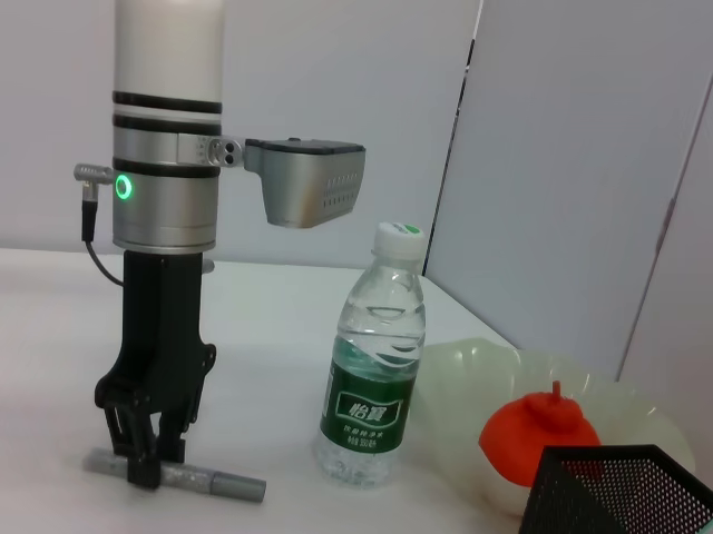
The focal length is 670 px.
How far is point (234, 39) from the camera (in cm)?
79.5
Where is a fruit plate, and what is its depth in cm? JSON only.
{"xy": [469, 377], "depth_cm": 58.7}
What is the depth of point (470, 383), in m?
0.586
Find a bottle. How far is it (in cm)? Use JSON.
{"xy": [377, 350], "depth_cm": 43.3}
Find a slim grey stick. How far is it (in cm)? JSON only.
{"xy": [194, 478], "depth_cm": 42.3}
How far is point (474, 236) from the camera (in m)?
0.867
